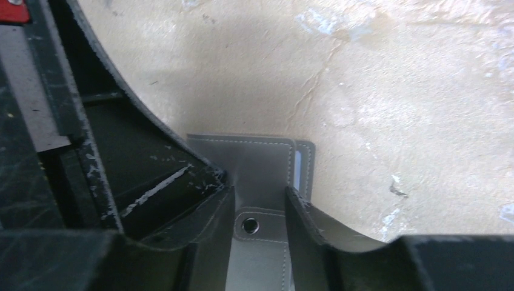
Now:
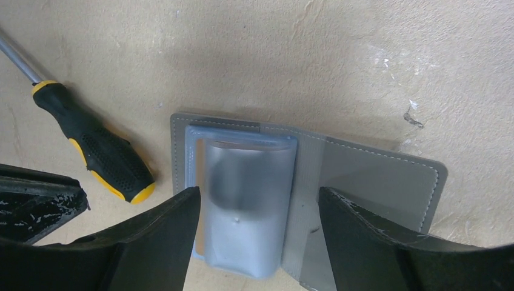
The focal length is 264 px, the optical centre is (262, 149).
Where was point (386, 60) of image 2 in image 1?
[367, 144]
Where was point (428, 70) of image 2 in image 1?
[403, 150]
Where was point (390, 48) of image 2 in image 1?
[369, 134]
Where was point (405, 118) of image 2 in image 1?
[391, 190]
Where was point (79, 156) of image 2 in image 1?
hidden
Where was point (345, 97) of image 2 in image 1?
[337, 176]
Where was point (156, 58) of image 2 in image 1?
hidden
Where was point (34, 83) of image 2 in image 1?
hidden
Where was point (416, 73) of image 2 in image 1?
[394, 153]
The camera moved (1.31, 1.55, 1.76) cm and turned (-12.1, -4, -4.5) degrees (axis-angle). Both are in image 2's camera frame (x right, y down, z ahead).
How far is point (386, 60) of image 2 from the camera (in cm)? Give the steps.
In image 1: (367, 144)
Lens distortion: small
Without the rotation = (367, 144) rotated by (12.1, 4, 4.5) degrees = (394, 96)
Disparity in y = 96 − 60 = 36 px
Pixels from centre = 96 − 149 = -53 px
Depth = (focal length × move down − pixels from centre × move ahead) / disparity = (264 × 1.55 − (-53) × 1.76) / 36 = (409.2 − (-93.28)) / 36 = 502.48 / 36 = 14.0 cm
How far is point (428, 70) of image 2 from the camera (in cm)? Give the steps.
In image 1: (403, 150)
Lens distortion: small
Without the rotation = (403, 150) rotated by (12.1, 4, 4.5) degrees = (432, 105)
Disparity in y = 105 − 70 = 35 px
Pixels from centre = 105 − 149 = -44 px
Depth = (focal length × move down − pixels from centre × move ahead) / disparity = (264 × 1.55 − (-44) × 1.76) / 35 = (409.2 − (-77.44)) / 35 = 486.64 / 35 = 13.9 cm
